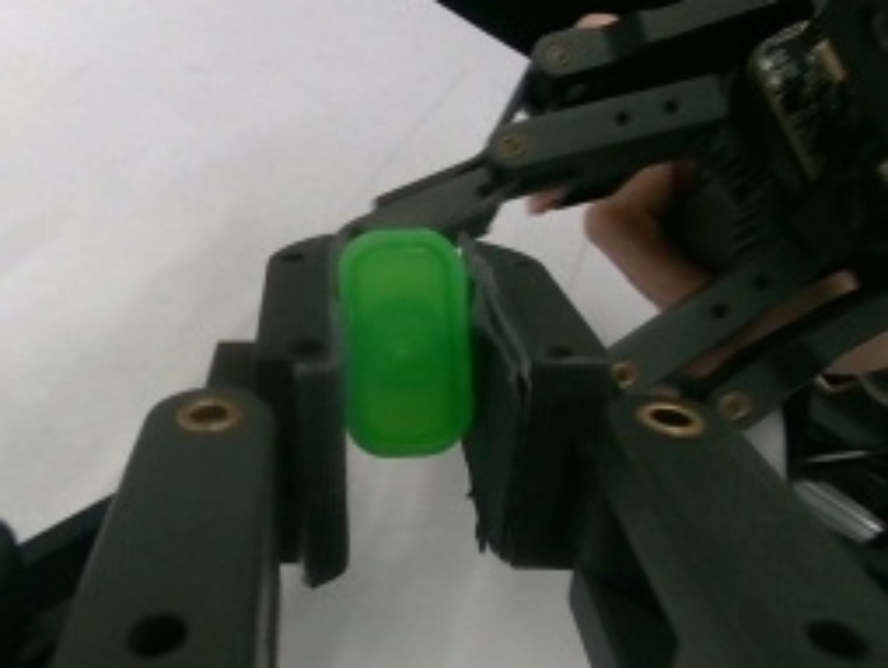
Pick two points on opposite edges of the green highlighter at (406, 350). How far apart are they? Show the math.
True span ≈ 3.0 cm
Edge pixels: (400, 234), (413, 454)
Span in the image = √((413 − 400)² + (454 − 234)²) = 220 px
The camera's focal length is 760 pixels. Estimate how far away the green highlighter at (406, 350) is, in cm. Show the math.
Depth = focal length × true span ÷ span in the image = 760 × 3.0 ÷ 220 = 10.4 cm
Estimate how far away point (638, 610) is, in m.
0.081
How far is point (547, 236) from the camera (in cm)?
33.5
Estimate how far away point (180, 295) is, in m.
0.231
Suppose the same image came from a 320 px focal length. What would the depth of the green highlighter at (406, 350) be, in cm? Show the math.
Depth = focal length × true span ÷ span in the image = 320 × 3.0 ÷ 220 = 4.4 cm
